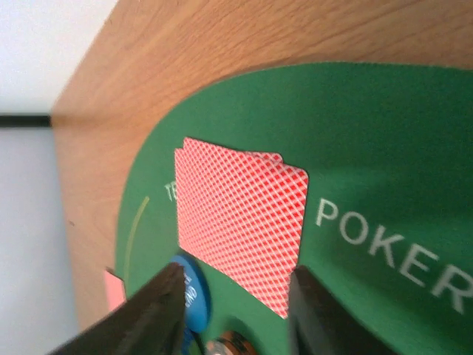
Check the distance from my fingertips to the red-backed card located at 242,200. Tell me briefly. 1.7 in, roughly.
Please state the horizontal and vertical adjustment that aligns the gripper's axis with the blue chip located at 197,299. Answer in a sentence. You'd move 1.0 in left and 2.7 in down.
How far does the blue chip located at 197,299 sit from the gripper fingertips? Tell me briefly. Looks like 3.5 in.
